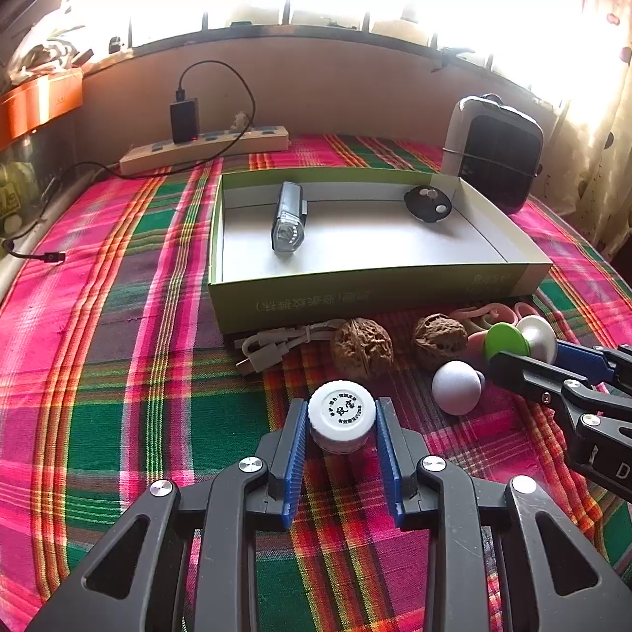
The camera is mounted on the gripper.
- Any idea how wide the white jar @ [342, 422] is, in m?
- 0.025 m
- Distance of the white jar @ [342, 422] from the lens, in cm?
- 10.9 cm
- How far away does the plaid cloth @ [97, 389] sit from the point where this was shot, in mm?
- 119 mm
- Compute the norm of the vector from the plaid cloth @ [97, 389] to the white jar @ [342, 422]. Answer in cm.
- 13.0 cm
